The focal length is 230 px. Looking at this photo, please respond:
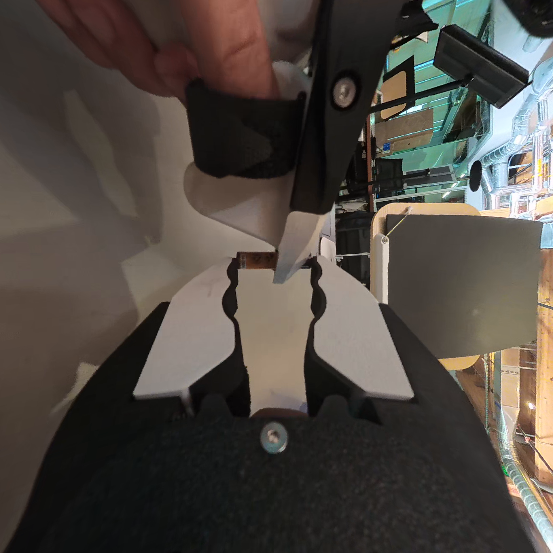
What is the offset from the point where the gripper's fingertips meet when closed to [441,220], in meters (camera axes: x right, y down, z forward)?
(0.325, -0.101, 0.312)

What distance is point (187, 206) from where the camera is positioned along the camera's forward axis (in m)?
0.179

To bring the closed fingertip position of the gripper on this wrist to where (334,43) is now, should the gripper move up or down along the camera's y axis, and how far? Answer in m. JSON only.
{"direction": "up", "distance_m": 0.045}

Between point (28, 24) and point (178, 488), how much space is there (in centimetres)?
18.2

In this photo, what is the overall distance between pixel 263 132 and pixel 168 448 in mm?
85

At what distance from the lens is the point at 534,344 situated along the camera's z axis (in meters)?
4.156

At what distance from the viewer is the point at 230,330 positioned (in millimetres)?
79

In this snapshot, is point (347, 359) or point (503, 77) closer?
point (347, 359)

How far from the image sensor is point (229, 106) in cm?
6.8

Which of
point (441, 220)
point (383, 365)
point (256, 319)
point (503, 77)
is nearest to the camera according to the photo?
point (383, 365)

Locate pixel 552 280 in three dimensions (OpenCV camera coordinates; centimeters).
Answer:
(447.2, 5.8, 375.5)

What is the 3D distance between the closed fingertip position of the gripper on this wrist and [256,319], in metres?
0.145

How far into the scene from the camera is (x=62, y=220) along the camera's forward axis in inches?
4.34

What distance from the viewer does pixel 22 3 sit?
0.099m

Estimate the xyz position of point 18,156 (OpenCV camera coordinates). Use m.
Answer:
(-0.108, -0.050, 0.097)

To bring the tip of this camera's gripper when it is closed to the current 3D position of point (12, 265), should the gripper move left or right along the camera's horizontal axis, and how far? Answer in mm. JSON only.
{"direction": "left", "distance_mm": 108}

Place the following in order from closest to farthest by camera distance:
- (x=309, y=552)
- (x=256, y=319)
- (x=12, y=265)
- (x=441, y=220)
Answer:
(x=309, y=552) → (x=12, y=265) → (x=256, y=319) → (x=441, y=220)

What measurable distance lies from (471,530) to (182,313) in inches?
3.42

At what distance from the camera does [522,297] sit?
0.529 metres

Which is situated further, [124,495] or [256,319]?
[256,319]

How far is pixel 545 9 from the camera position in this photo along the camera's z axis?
0.082m

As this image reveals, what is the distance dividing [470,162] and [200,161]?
6895 mm

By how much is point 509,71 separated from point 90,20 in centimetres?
111.5

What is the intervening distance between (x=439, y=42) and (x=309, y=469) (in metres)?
1.245

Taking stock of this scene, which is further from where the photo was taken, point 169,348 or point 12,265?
point 12,265

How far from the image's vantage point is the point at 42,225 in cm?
10.4

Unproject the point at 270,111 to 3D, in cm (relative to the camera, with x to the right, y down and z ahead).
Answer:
(-0.2, -4.9, 6.9)
